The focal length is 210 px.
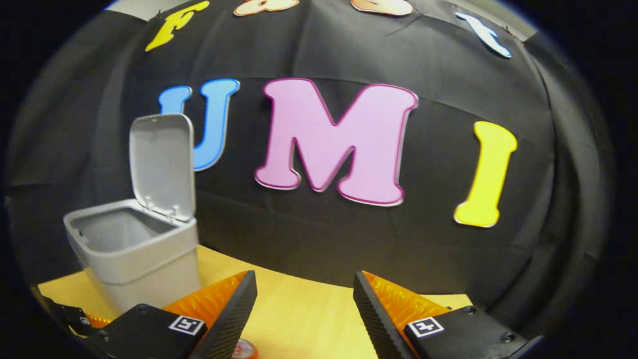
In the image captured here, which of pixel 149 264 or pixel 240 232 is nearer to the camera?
pixel 149 264

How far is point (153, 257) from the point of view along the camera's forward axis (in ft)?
0.579

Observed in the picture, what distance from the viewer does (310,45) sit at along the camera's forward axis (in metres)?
0.413

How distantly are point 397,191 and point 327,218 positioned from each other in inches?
6.84

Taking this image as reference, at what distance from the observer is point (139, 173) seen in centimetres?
28.3

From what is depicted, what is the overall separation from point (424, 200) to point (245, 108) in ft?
1.607

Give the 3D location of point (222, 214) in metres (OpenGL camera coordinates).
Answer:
(-0.273, -0.111, -0.527)

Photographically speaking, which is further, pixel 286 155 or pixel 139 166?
pixel 286 155

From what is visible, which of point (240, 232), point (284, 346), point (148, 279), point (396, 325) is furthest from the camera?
point (240, 232)

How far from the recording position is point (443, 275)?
0.452 m

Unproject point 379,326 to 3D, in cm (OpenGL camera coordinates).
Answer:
(3.2, -8.1, -7.3)

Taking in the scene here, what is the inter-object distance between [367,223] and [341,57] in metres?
0.452

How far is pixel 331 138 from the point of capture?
42.7 centimetres

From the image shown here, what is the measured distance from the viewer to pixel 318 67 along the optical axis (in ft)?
1.366

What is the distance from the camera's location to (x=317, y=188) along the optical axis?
454 millimetres

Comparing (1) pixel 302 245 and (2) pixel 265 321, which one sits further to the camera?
(1) pixel 302 245

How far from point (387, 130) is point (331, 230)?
0.290m

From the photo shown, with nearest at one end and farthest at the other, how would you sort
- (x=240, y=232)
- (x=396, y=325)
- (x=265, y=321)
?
(x=396, y=325) < (x=265, y=321) < (x=240, y=232)

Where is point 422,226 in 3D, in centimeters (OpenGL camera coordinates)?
(25.0, -12.1, -43.4)

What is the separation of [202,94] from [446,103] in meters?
0.636

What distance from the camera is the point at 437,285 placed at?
462mm

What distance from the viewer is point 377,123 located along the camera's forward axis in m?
0.407

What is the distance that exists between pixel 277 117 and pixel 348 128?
16.2 centimetres
